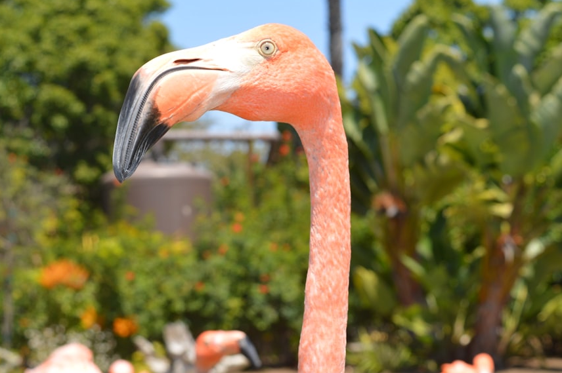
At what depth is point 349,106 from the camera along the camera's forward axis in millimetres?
9807

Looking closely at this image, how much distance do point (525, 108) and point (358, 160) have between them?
2.45 meters

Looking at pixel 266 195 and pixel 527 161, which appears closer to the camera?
pixel 527 161

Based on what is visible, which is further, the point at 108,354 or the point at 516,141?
the point at 108,354

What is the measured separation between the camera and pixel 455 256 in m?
9.80

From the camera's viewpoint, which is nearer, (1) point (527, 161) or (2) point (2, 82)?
(1) point (527, 161)

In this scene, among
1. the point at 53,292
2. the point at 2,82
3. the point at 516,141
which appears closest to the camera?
the point at 516,141

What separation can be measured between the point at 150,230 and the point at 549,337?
6616 millimetres

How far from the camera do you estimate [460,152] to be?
29.0 feet

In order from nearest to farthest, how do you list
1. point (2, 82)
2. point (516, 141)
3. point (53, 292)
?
1. point (516, 141)
2. point (53, 292)
3. point (2, 82)

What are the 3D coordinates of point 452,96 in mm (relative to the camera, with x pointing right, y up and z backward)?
(2217, 1161, -9306)

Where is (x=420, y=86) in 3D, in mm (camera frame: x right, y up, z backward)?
(1701, 1225, -8791)

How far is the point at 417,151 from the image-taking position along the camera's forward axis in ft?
29.4

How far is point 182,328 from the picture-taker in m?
5.87

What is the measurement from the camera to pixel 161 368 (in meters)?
5.56

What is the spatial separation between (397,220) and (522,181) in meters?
1.79

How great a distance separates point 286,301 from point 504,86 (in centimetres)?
408

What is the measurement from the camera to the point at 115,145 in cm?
137

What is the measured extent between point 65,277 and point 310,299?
8.72 m

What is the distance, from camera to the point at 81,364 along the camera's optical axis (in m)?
3.23

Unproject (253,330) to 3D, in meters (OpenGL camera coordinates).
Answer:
(-0.41, -2.10, -10.53)

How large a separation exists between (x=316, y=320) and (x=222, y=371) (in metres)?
3.16

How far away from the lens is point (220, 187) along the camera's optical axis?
1330cm
